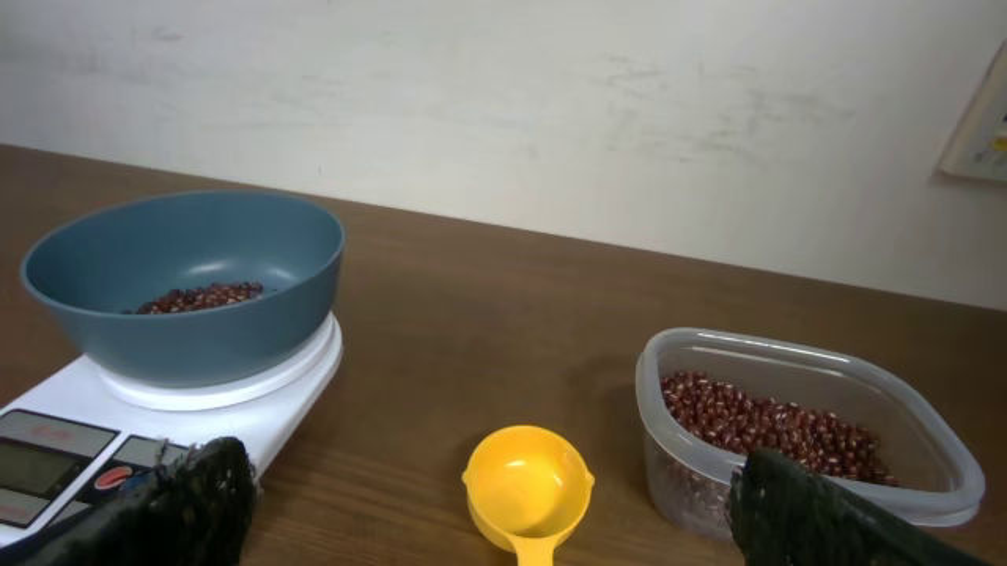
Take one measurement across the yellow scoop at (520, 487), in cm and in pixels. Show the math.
Physical size ≈ 6.6 cm
Opposite edges: (473, 455), (576, 524)
Apparent size = √((576 - 473)² + (524 - 455)²) = 124 px
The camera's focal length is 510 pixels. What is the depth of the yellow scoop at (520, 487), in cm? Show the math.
Distance = focal length × physical size / apparent size = 510 × 6.6 / 124 = 27.1 cm
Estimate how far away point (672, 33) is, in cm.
50.6
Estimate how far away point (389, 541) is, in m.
0.26
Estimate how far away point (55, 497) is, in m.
0.25
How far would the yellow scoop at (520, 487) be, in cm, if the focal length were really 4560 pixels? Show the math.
Distance = focal length × physical size / apparent size = 4560 × 6.6 / 124 = 242.7 cm
